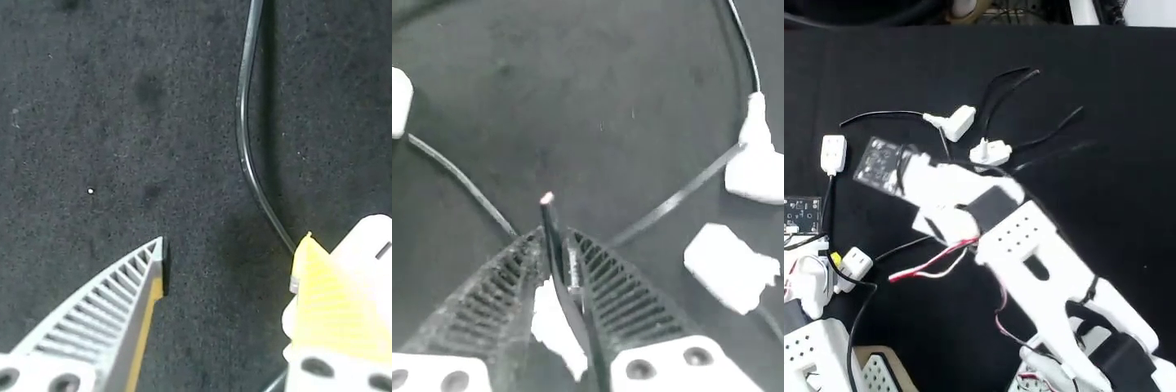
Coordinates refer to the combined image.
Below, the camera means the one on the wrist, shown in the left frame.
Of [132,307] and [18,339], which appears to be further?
[18,339]

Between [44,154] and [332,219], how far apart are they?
12.9 centimetres

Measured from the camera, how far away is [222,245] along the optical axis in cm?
14.8

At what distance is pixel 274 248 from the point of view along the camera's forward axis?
0.469 feet

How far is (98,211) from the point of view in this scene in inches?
6.38

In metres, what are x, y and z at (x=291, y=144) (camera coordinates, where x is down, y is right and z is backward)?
(-0.020, 0.037, -0.146)

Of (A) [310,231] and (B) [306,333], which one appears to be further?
(A) [310,231]

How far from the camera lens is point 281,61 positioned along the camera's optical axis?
0.15 metres

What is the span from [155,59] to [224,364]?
0.13 metres

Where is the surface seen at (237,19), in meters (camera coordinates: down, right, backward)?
(-0.075, 0.017, -0.157)

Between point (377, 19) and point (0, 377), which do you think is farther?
point (377, 19)

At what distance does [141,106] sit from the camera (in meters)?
0.16

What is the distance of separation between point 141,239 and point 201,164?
4.0 centimetres

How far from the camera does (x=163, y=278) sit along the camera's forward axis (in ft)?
0.38

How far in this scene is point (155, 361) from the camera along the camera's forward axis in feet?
0.49

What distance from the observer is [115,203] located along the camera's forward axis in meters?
0.16
